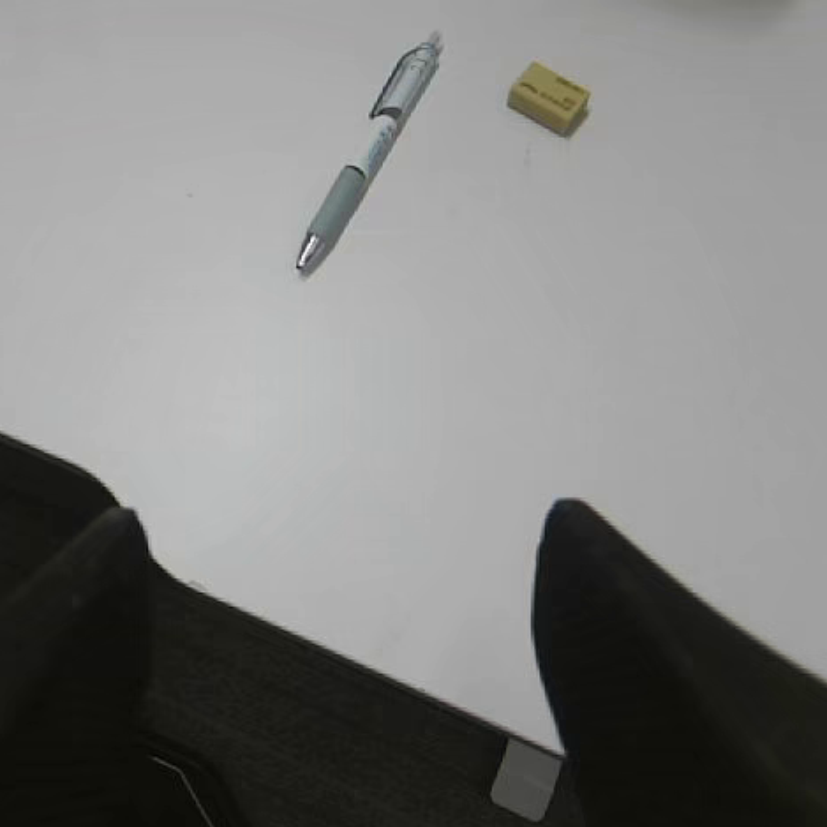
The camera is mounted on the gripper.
The object referred to as the yellow eraser at <543, 96> is roughly 0.033 metres long.
In reality, the yellow eraser at <543, 96> is 0.023 metres wide.
The photo places the yellow eraser at <543, 96> at a depth of 0.395 metres.
